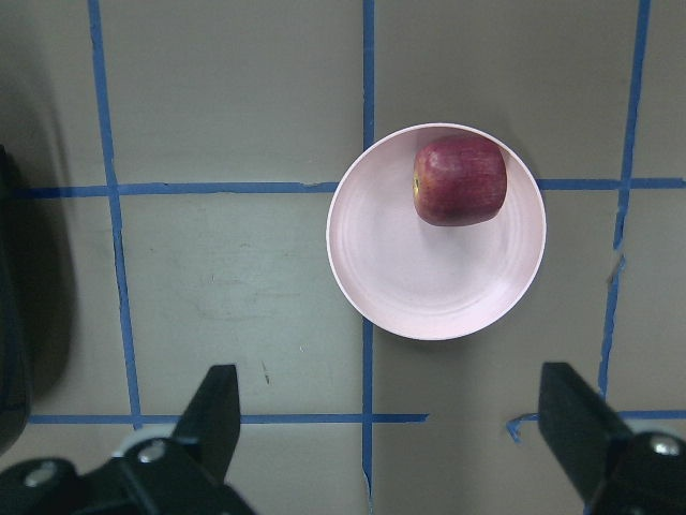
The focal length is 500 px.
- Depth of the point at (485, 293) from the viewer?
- roughly 476 millimeters
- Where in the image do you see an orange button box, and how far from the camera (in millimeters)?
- I can't answer that: there isn't an orange button box in the photo.
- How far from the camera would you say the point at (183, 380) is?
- roughly 507 millimeters
